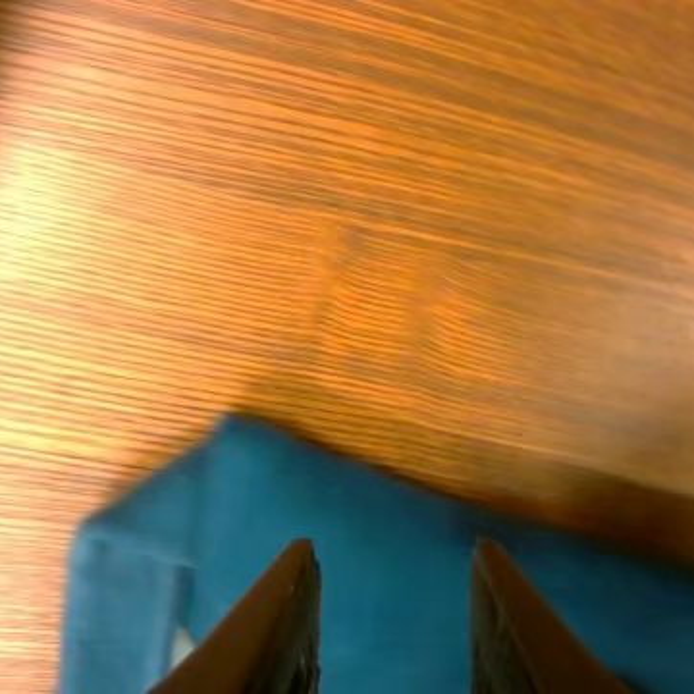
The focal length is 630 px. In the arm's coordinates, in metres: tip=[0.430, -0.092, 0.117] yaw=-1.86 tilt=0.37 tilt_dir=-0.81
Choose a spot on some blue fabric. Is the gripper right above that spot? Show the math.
Blue fabric: at (693, 629)
Where the gripper would land: (329, 394)
Offset right in the image ≈ 0.127 m
Offset up in the image ≈ -0.083 m
Image right, in the arm's axes = (cos(yaw), sin(yaw)) = (cos(-1.86), sin(-1.86)) = (-0.285, -0.958)
Image up, in the arm's axes = (-sin(yaw), cos(yaw)) = (0.958, -0.285)
Move = offset right * image right + offset up * image up = 0.127 * (-0.285, -0.958) + (-0.083) * (0.958, -0.285) = (-0.116, -0.098) m
New position = tip + move = (0.430, -0.092) + (-0.116, -0.098) = (0.314, -0.190) m
Length of the move = sqrt((-0.116)^2 + (-0.098)^2) = 0.152 m
Lined up (within 0.02 m)? 0.152 >= 0.02, so no
